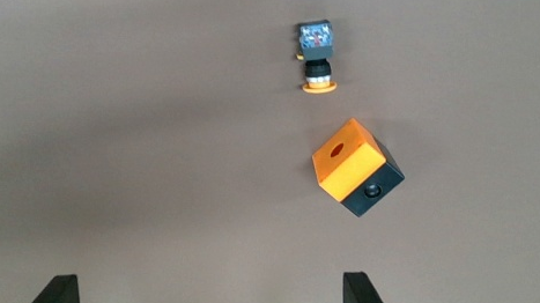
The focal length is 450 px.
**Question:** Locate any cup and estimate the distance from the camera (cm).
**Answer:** Not in this picture

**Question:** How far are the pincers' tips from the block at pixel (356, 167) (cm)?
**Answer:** 35.0 centimetres

